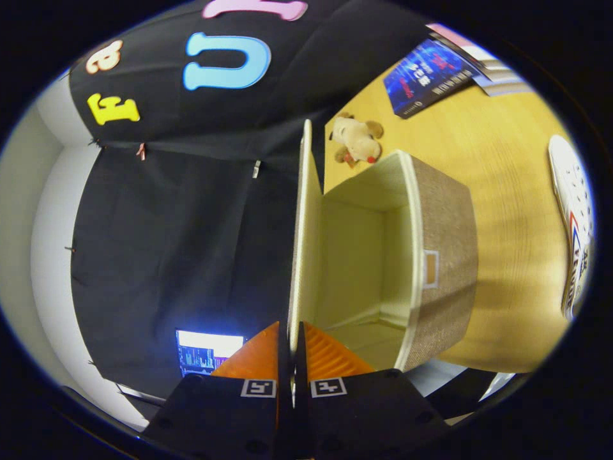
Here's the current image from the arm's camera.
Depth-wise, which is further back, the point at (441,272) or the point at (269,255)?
The point at (269,255).

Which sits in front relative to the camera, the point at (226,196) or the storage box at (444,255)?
The storage box at (444,255).

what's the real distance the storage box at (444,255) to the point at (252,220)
100.1 cm.

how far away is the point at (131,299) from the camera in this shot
78.8 cm.

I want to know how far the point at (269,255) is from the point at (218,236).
29.5 cm.

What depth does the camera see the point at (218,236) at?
102.4 cm.

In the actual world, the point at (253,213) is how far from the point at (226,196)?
18.5 cm.

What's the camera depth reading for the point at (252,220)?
108.7 cm.

